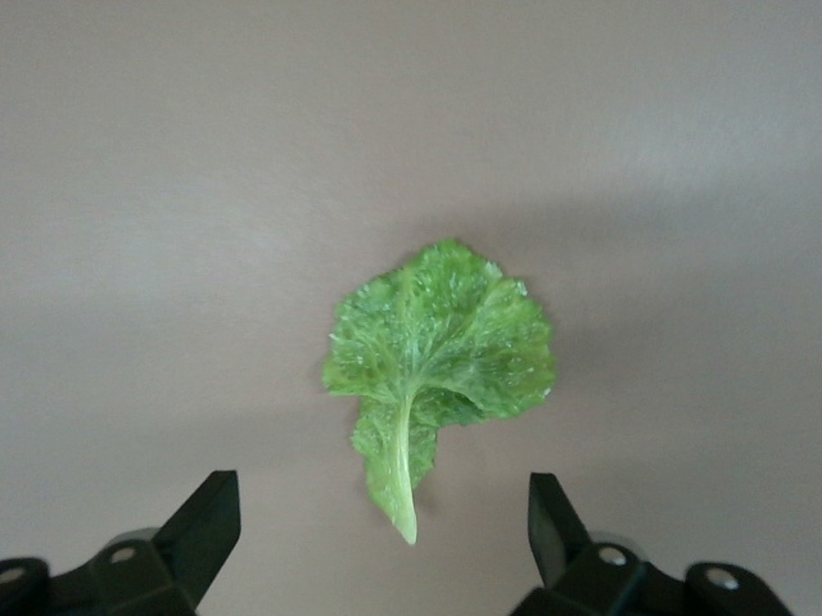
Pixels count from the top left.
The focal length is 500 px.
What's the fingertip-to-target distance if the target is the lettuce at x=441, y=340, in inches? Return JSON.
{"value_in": 5.0}
